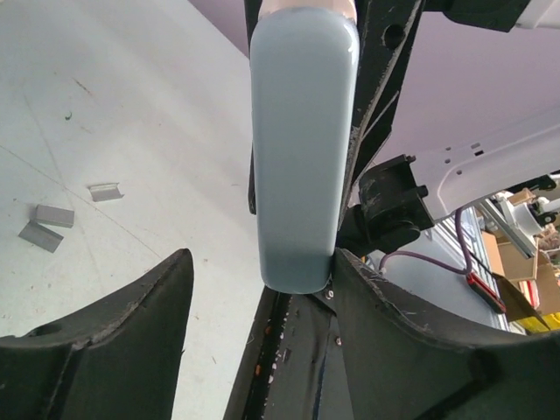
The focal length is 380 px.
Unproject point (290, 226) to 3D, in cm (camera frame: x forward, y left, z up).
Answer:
(12.2, -0.3, -0.5)

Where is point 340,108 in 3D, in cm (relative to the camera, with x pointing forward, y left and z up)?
(9.9, -1.6, 2.6)

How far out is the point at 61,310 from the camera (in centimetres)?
25.5

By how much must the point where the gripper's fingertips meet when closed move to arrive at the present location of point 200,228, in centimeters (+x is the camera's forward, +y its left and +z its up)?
(22.9, 7.3, -0.1)

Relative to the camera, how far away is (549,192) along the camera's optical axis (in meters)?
1.234

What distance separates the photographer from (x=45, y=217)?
273 millimetres

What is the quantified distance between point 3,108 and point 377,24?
0.303m

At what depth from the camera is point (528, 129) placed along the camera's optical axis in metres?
0.372

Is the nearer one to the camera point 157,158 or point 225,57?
point 157,158

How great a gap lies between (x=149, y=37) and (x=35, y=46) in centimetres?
15.9

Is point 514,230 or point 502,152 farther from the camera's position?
point 514,230

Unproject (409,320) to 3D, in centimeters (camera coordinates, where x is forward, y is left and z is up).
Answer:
(7.8, -2.7, -2.3)

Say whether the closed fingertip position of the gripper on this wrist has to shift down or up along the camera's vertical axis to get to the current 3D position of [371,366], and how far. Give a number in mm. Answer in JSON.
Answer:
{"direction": "down", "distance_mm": 19}

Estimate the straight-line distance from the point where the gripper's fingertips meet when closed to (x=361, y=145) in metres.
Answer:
0.085

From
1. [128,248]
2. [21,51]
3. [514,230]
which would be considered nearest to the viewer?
[128,248]

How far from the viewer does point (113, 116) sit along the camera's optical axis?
14.65 inches

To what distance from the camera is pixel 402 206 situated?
1.335ft

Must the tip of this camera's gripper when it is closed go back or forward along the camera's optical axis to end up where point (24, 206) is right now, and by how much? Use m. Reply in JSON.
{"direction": "forward", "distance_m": 0.121}

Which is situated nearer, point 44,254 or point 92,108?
point 44,254

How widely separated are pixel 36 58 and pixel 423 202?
0.408 metres

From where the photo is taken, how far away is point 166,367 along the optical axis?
104 mm

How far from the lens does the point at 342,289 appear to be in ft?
0.402

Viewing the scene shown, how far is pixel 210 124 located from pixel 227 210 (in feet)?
0.413

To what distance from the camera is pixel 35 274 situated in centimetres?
25.4

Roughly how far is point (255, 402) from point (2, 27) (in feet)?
1.343

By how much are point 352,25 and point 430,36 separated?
61.4 cm

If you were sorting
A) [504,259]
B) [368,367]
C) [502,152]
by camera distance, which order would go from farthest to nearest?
[504,259], [502,152], [368,367]
